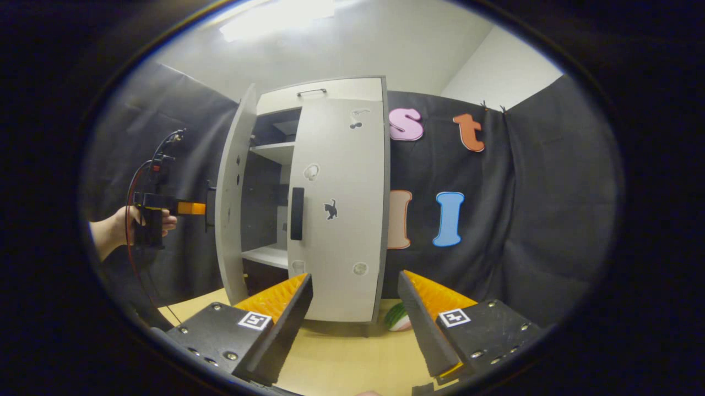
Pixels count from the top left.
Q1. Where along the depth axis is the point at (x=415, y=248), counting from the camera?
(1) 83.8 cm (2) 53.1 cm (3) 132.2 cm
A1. (1)

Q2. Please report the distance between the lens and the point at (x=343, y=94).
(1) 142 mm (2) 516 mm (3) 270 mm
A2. (2)

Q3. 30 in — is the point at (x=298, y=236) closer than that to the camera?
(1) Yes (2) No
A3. (1)

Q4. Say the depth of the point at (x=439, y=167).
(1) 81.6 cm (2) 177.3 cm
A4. (1)

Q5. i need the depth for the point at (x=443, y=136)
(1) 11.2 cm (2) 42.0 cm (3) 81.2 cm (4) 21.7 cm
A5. (3)

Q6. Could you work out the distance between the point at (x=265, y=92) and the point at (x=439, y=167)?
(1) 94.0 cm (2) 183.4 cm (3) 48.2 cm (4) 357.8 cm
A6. (1)

